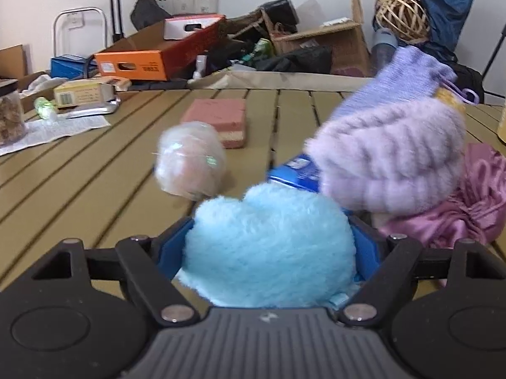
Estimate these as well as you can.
<question>I'm about to grab the wrapped pink ball at pixel x=191, y=158. How wide is it? Use millimeters. Number only.</question>
<answer>59</answer>
<question>Checking: how far is the fluffy blue puff at pixel x=268, y=250 from my camera right now? Use millimeters. Number only.</question>
<answer>111</answer>
